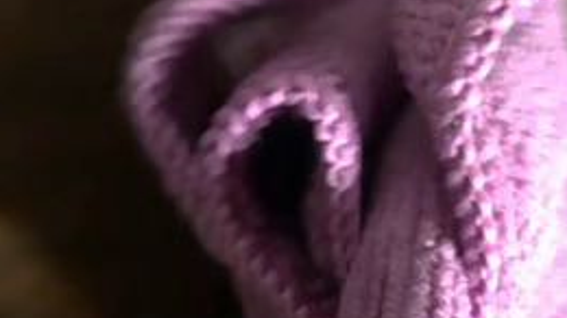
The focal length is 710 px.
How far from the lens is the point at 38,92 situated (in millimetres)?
103

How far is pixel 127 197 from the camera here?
0.379ft

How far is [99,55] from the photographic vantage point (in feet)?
0.36

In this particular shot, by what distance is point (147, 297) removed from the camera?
11.9 centimetres

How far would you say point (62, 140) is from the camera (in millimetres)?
106

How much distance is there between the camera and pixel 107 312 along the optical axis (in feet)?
0.37

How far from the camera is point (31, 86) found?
4.00 inches
